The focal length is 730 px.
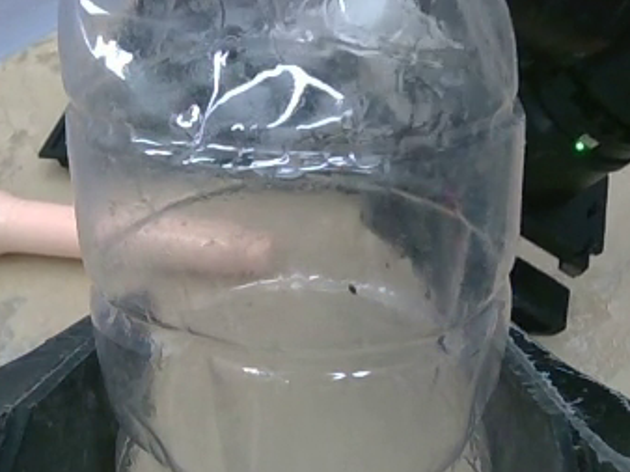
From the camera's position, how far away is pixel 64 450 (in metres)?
0.10

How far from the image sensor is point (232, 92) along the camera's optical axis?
8.6 centimetres

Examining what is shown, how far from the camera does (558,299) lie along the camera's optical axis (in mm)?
310

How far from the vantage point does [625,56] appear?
0.22 metres

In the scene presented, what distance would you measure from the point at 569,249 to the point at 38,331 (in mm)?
325

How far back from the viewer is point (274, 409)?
0.09 metres

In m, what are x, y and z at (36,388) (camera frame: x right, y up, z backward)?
(-0.037, -0.020, -0.098)

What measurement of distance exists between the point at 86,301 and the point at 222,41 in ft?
1.34

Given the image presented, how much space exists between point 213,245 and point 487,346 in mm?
50

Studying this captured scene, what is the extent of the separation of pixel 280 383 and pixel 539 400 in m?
0.03

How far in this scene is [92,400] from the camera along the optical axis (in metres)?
0.11

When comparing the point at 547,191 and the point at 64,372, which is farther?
the point at 547,191

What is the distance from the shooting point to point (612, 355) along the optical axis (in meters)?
0.41

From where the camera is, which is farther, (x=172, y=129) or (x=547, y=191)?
(x=547, y=191)

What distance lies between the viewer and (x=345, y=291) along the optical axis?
0.296 ft

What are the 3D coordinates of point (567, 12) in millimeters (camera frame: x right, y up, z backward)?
(72, 64, -200)

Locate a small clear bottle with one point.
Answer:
[295,172]
